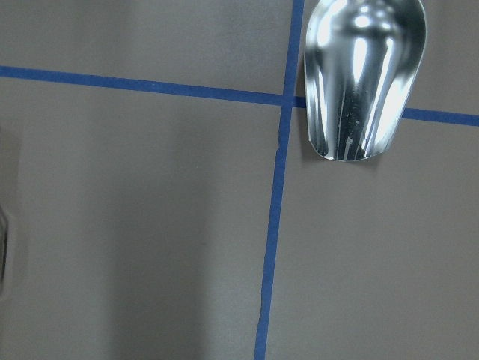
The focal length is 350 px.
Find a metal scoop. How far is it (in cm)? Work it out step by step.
Location: (367, 44)
Edge pixels: (305, 80), (413, 80)
Span in the image = 413 - 305 = 108 px
Actual span: about 8.7 cm
Depth = focal length * actual span / span in the image = 350 * 8.7 / 108 = 28.2 cm
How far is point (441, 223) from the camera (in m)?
0.318
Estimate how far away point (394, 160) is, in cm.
31.8
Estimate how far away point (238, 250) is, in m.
0.319
